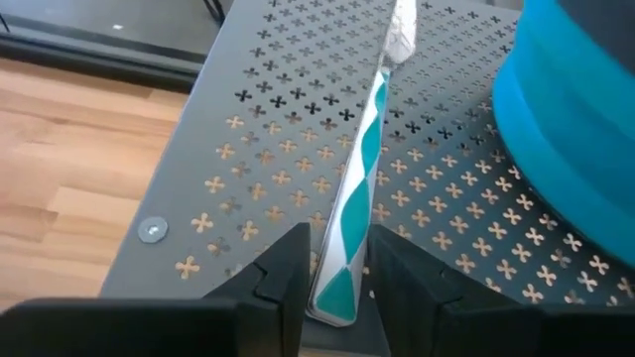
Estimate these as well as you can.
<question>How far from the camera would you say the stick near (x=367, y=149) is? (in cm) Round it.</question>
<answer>13 centimeters, roughly.</answer>
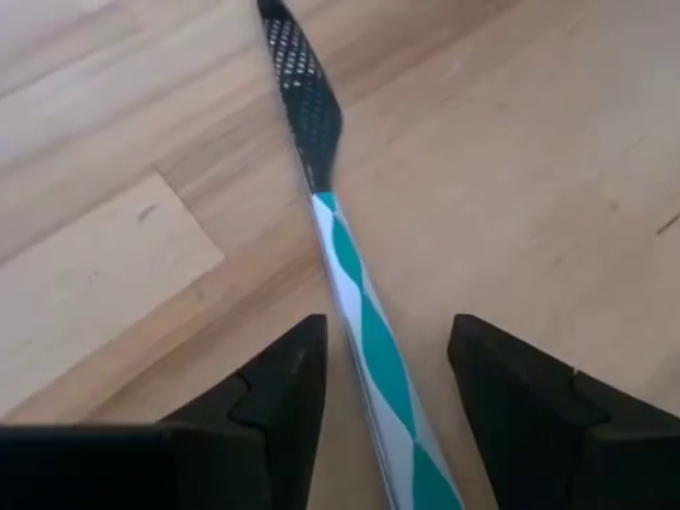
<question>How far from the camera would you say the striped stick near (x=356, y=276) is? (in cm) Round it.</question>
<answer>10 centimeters, roughly.</answer>
